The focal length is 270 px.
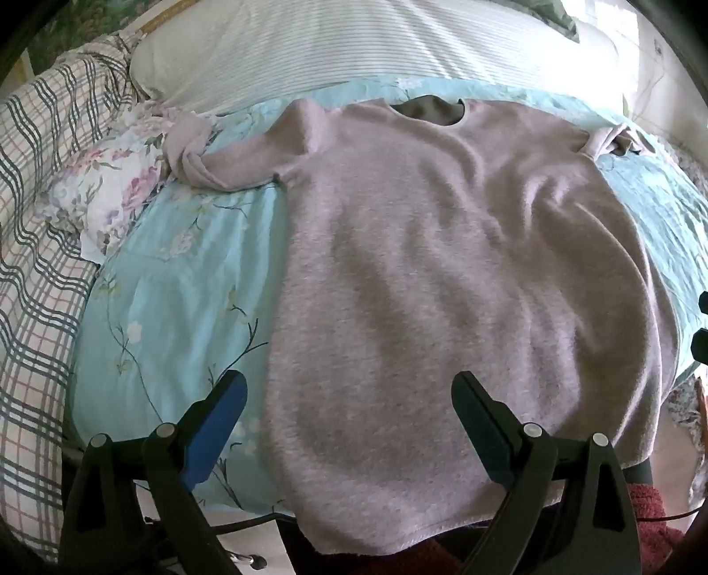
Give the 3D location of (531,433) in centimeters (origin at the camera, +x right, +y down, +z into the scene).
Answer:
(5.4, 4.1, 6.1)

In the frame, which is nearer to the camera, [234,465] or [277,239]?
[234,465]

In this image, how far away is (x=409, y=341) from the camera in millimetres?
200

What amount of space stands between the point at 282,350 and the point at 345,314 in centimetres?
6.4

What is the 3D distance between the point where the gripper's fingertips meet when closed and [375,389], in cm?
7.3

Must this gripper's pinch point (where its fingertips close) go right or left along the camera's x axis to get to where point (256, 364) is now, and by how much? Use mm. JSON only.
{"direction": "left", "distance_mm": 84}

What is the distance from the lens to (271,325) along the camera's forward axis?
24.5 cm

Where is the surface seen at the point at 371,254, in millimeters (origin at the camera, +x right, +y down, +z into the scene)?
(19, -38, 249)

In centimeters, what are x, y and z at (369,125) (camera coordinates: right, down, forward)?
(3.0, -27.9, 38.3)

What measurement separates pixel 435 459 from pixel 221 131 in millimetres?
685

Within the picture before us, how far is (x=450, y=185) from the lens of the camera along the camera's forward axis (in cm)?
27.6

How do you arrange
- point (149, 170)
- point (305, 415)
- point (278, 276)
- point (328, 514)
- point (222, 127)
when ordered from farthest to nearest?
point (222, 127)
point (149, 170)
point (278, 276)
point (305, 415)
point (328, 514)

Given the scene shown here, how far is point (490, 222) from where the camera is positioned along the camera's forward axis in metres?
0.237

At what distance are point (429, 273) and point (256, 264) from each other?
0.184 metres

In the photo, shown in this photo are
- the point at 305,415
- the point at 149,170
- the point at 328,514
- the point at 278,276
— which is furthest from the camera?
the point at 149,170

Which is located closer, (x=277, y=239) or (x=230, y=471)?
(x=230, y=471)

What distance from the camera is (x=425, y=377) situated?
18.6 cm

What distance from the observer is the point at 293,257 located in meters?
0.280

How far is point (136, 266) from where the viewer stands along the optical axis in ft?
1.070

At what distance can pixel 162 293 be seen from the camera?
28.9 centimetres

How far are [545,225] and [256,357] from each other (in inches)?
12.38

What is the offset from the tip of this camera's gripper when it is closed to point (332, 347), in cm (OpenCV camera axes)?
(-1.4, 0.6, 8.6)

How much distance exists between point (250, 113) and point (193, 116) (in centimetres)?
15.6

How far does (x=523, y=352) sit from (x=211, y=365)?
27.1 cm

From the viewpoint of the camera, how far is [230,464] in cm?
18.1

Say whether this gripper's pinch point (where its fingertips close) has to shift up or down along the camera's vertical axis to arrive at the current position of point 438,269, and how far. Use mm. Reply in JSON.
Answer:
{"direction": "up", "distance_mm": 57}

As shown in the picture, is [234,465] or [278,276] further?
[278,276]
